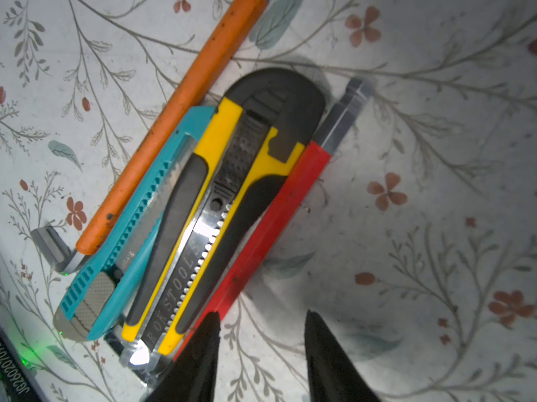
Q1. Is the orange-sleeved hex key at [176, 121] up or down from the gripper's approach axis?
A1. Up

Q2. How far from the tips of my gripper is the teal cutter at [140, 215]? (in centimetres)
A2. 7.9 centimeters

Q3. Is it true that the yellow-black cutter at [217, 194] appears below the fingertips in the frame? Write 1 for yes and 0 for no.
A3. 0

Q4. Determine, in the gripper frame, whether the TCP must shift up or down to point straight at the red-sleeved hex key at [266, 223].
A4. Up

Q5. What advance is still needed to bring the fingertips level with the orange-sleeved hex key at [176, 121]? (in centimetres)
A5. 5.1 centimeters

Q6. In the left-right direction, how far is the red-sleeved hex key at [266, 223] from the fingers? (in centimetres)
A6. 0.3 centimeters to the right

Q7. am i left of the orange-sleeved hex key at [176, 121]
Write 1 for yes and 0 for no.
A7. 0

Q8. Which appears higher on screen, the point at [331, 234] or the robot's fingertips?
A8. The point at [331, 234]

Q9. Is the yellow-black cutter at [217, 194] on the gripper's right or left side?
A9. Left

